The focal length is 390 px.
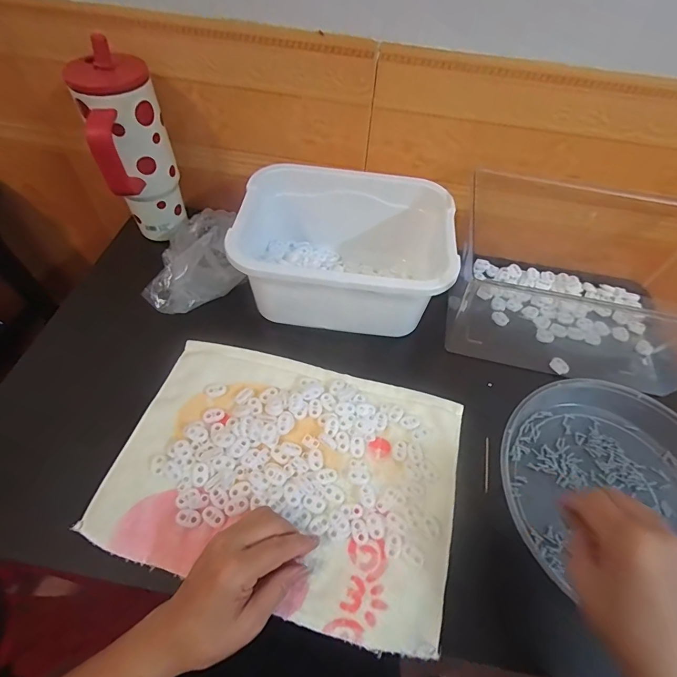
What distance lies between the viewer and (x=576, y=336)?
51.7cm

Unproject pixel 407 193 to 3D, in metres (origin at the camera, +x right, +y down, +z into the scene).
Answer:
(0.090, -0.191, 0.512)

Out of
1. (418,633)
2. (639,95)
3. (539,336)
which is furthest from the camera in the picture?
(539,336)

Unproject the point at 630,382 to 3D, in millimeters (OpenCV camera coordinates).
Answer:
(363, 55, 483)

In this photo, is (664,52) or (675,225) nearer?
(675,225)

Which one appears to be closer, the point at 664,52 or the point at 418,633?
the point at 418,633

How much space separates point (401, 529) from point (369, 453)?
7.8 centimetres

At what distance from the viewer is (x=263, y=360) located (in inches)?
18.84

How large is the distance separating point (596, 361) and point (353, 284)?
33.9 centimetres

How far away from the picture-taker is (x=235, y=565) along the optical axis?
28.6 centimetres

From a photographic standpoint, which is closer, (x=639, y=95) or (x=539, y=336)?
(x=639, y=95)

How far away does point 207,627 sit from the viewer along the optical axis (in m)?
0.277

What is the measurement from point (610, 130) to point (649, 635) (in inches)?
18.74

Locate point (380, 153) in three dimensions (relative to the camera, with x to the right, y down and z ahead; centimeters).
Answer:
(5.6, -24.5, 51.3)

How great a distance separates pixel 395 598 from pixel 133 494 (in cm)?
26.2

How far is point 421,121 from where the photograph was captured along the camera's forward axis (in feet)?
1.551

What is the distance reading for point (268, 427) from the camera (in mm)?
408

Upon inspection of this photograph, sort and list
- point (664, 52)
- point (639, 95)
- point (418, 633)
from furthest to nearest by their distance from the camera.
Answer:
1. point (664, 52)
2. point (639, 95)
3. point (418, 633)

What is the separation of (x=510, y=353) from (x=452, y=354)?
7.7 centimetres

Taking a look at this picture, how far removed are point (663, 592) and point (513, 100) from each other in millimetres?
472

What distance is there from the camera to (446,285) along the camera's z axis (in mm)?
399

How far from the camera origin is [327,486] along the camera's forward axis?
0.387 metres

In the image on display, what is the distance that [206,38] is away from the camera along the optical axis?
428 millimetres
